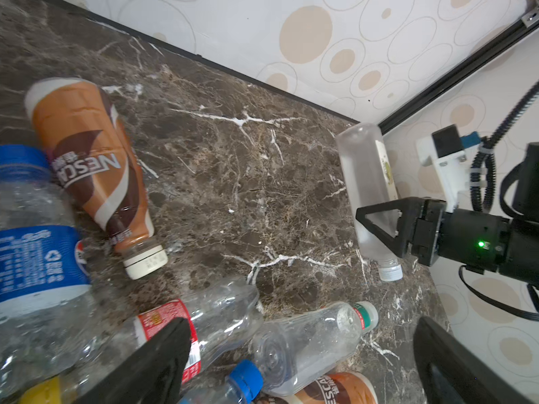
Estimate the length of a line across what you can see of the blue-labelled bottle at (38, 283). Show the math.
Actual size ≈ 15.3 cm
Edges: (38, 149), (38, 380)
Apparent size = 380 − 149 = 231 px
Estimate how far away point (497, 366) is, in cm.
56.7
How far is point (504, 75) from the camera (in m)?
0.55
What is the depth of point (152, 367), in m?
0.07
